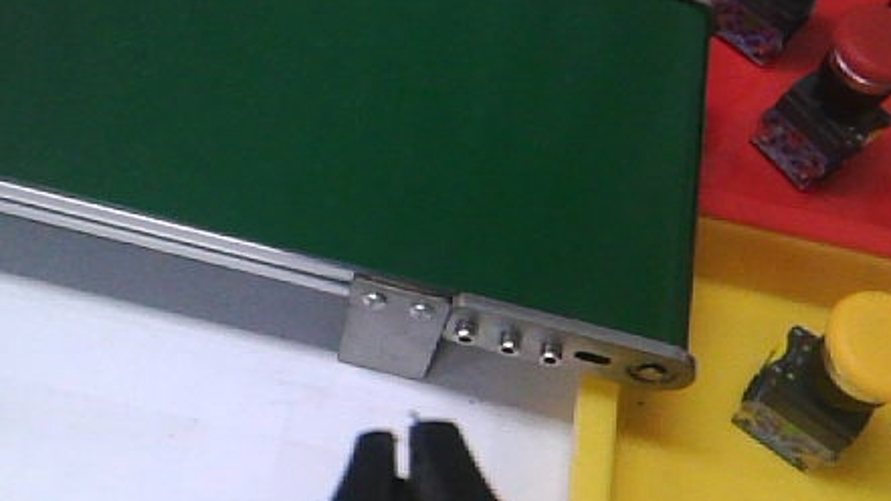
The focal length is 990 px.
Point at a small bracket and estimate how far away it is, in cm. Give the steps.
Position in the image: (397, 322)
Opposite edges: (346, 317), (438, 340)
Span in pixels = sqrt((438 - 346)**2 + (340 - 317)**2) = 95 px
Actual span ~ 3.3 cm
Distance from the camera = focal length * actual span / span in pixels = 990 * 3.3 / 95 = 34.4 cm
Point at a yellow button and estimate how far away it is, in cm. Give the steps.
Position in the image: (881, 346)
Opposite edges: (883, 293), (883, 403)
Span in pixels = 403 - 293 = 110 px
Actual span ~ 3.6 cm
Distance from the camera = focal length * actual span / span in pixels = 990 * 3.6 / 110 = 32.4 cm
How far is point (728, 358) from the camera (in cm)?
39.4
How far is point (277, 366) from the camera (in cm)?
37.4
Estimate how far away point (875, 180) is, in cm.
44.4
